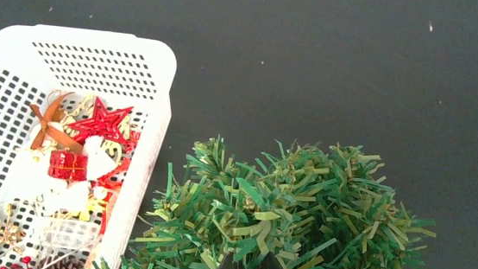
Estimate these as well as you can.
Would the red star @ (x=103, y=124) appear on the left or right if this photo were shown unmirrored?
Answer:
Left.
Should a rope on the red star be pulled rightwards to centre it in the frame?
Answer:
Yes.
